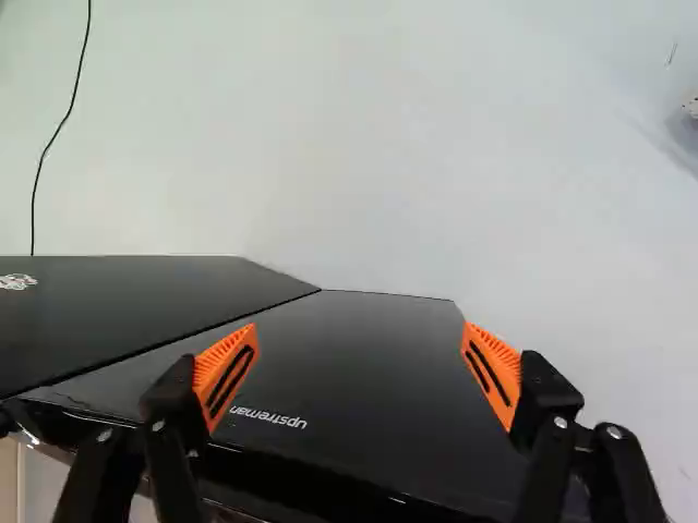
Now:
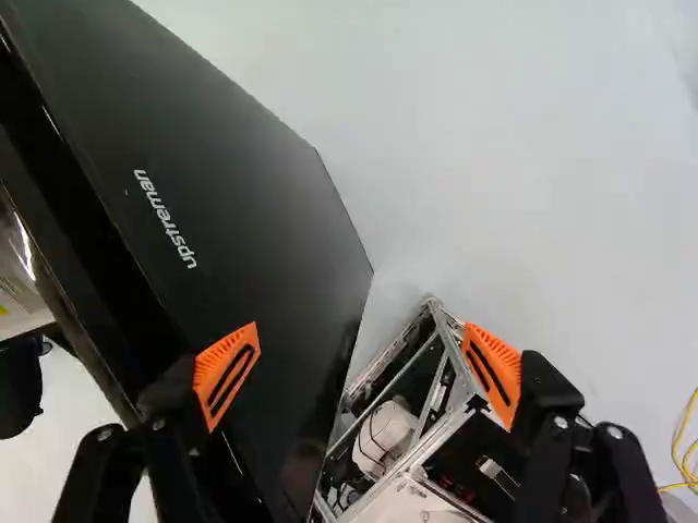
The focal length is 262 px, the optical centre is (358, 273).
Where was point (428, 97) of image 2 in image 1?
[413, 229]
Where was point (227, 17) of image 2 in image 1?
[244, 208]
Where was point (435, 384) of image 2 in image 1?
out of view
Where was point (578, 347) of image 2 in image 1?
[652, 431]
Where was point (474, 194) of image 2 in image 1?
[482, 298]
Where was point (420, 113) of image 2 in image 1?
[410, 243]
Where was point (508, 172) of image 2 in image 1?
[508, 273]
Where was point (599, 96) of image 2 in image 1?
[572, 187]
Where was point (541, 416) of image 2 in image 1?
on the gripper
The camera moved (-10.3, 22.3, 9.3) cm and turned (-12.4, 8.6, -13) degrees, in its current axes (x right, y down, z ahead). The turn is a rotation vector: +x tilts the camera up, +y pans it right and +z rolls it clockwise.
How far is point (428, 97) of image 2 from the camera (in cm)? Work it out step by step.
Match in image 1: (413, 229)
Lens distortion: small
Without the rotation = (413, 229) rotated by (12.4, -8.6, 13) degrees = (390, 180)
Parallax in y = 180 - 97 = 83 px
Pixels from centre = 180 - 273 = -93 px
Depth = (focal length × move down - pixels from centre × move ahead) / parallax = (262 × 22.3 - (-93) × 9.3) / 83 = (5842.6 - (-864.9)) / 83 = 6707.5 / 83 = 80.8 cm
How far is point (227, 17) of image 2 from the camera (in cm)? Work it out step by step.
Match in image 1: (244, 208)
Lens distortion: too large to triangulate
Estimated depth ≈ 81.1 cm
